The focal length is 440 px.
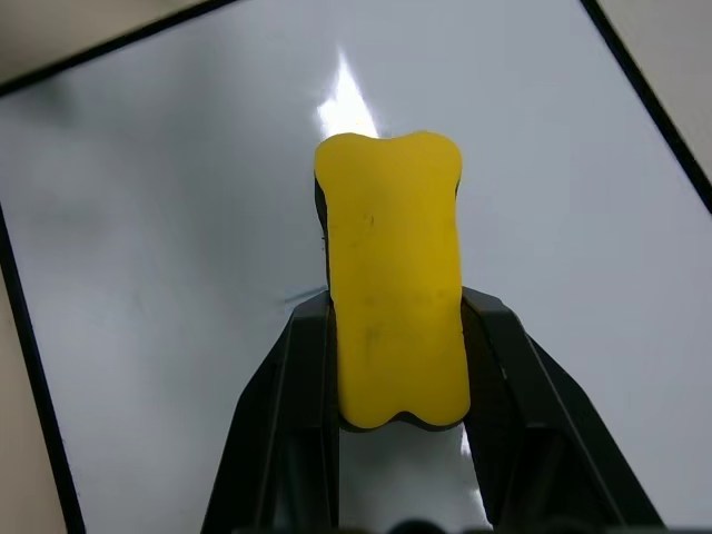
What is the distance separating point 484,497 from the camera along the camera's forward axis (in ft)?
0.25

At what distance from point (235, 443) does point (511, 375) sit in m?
0.04

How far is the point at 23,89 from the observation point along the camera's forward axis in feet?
0.43

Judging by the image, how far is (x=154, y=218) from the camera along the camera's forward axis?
12.5 centimetres

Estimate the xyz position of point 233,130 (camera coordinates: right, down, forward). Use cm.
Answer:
(-3.5, -4.1, 13.1)

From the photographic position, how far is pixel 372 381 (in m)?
0.08

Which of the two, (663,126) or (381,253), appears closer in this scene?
(381,253)

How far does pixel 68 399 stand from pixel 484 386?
0.352 ft

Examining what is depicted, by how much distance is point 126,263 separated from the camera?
0.401ft

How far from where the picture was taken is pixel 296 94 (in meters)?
0.13

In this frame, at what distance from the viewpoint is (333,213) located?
94 millimetres

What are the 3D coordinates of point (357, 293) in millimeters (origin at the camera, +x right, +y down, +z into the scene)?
(2, 5, 88)

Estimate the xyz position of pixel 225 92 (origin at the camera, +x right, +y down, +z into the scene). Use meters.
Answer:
(-0.038, -0.053, 0.134)

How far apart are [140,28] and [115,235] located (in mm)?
67

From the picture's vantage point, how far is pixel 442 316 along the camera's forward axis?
0.09 meters

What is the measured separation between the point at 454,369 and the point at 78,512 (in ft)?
0.34

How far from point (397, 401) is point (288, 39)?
0.12 meters

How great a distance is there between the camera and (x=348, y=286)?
0.09 metres

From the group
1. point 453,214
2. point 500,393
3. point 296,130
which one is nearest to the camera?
point 500,393

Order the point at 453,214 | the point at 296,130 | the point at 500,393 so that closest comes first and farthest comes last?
the point at 500,393 → the point at 453,214 → the point at 296,130

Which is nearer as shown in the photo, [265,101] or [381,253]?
[381,253]

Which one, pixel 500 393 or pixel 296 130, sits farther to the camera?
pixel 296 130
